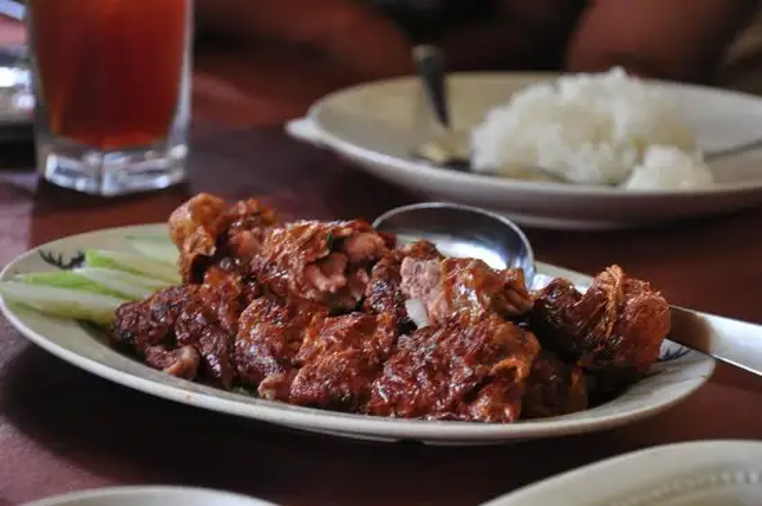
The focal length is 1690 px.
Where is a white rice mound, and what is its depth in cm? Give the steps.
Pixel: (590, 135)
Edge pixels: (474, 129), (693, 143)
Span in the image = √((693 − 474)² + (143 − 129)²) = 219 px
Actual span ≈ 11.1 cm
Depth = focal length × actual span / span in the image = 1690 × 11.1 / 219 = 85.7 cm
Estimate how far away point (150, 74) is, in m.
0.840
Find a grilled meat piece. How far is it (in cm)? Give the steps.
Pixel: (456, 373)
Edge pixels: (370, 394), (536, 354)
Span in the image = √((536 − 370)² + (394 − 354)²) = 171 px
Actual span ≈ 5.4 cm
Depth = focal length × actual span / span in the image = 1690 × 5.4 / 171 = 53.4 cm
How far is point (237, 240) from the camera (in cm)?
61.2
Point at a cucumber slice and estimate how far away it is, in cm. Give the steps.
Pixel: (132, 264)
Edge pixels: (85, 254), (179, 275)
Span in the image = √((179 − 85)² + (275 − 254)²) = 96 px
Actual span ≈ 3.6 cm
Depth = focal length × actual span / span in the image = 1690 × 3.6 / 96 = 63.4 cm
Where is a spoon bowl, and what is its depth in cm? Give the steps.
Pixel: (462, 233)
Edge pixels: (383, 214), (534, 253)
Span in the image = √((534 − 383)² + (253 − 214)²) = 156 px
Actual span ≈ 6.3 cm
Depth = focal length × actual span / span in the image = 1690 × 6.3 / 156 = 68.2 cm
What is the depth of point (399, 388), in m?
0.535
